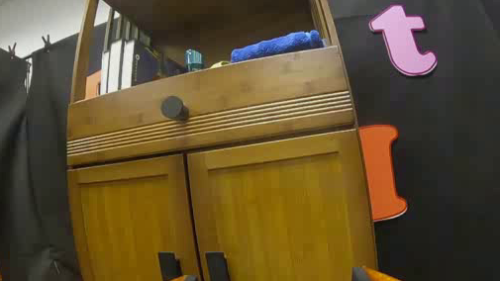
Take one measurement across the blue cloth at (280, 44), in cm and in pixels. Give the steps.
True size ≈ 18.3 cm
Edge pixels: (230, 53), (321, 37)
Size in the image = √((321 - 230)² + (53 - 37)²) = 92 px
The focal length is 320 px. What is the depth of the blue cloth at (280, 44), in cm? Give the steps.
Distance from the camera = focal length × true size / size in the image = 320 × 18.3 / 92 = 63.7 cm
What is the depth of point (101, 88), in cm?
70.2
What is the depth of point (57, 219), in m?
1.05
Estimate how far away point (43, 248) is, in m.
1.00
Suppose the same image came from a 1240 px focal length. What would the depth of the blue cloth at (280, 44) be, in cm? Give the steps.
Distance from the camera = focal length × true size / size in the image = 1240 × 18.3 / 92 = 246.7 cm
